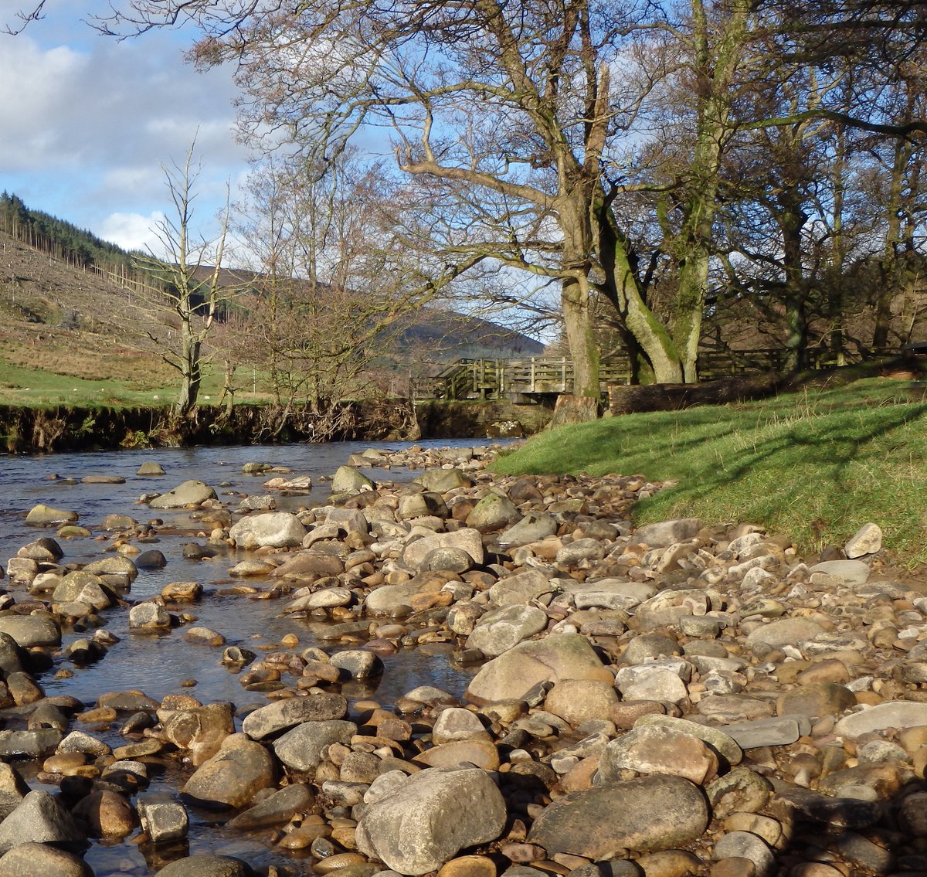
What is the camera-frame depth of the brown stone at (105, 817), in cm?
379.1
